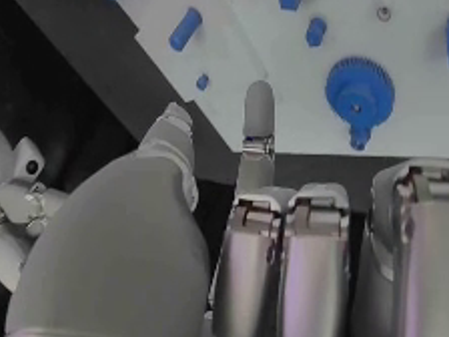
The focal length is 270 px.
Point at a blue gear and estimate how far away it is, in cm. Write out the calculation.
Location: (355, 95)
Endpoints: (342, 58), (378, 126)
Size in the image = √((378 - 342)² + (126 - 58)²) = 77 px
Physical size ≈ 5.6 cm
Depth = focal length × physical size / size in the image = 270 × 5.6 / 77 = 19.6 cm
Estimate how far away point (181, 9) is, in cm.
24.6
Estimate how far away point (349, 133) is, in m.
0.231
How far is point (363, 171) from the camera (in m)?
0.278
